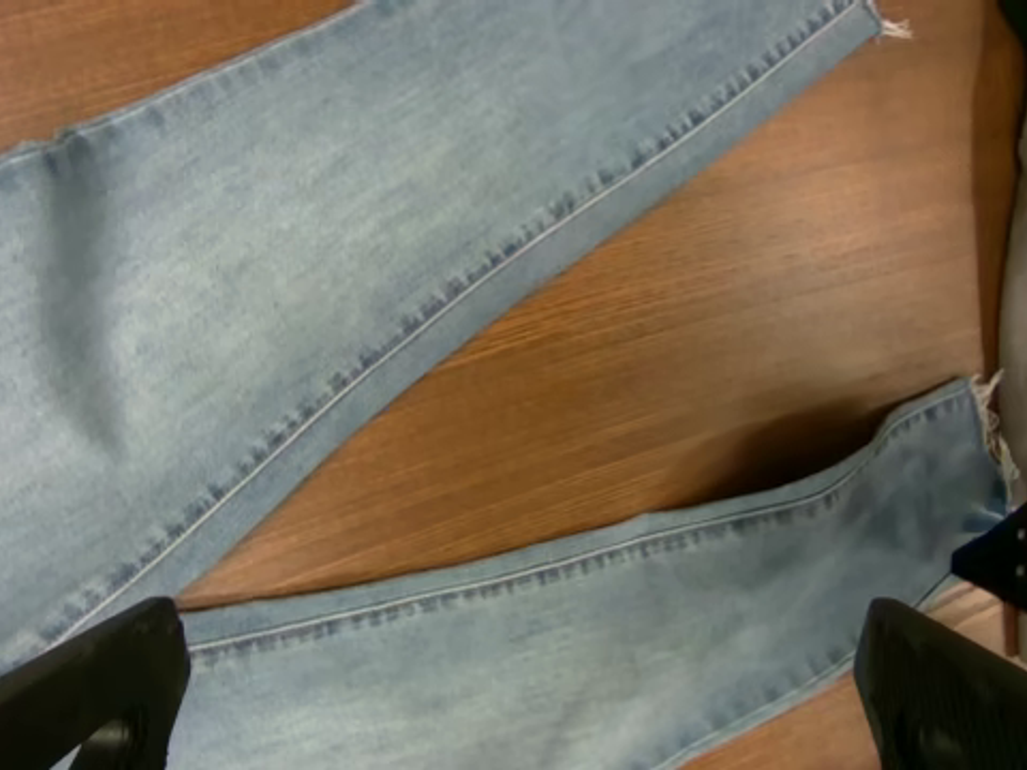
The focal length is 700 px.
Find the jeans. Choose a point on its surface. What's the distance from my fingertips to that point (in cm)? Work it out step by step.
Where the fingertips would meet: pixel (521, 633), depth ≈ 9.5 cm
Jeans: pixel (148, 306), depth ≈ 33.3 cm
Forward = object depth − fingertip depth = 33.3 − 9.5 = 23.8 cm
Right of the fingertips ≈ -18.2 cm
Down from the fingertips ≈ -7.3 cm
Total distance = √(forward² + right² + down²) = √(23.8² + (-18.2)² + (-7.3)²) = 30.8 cm
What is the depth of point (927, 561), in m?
0.447
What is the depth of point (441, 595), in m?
0.376
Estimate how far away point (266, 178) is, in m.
0.342
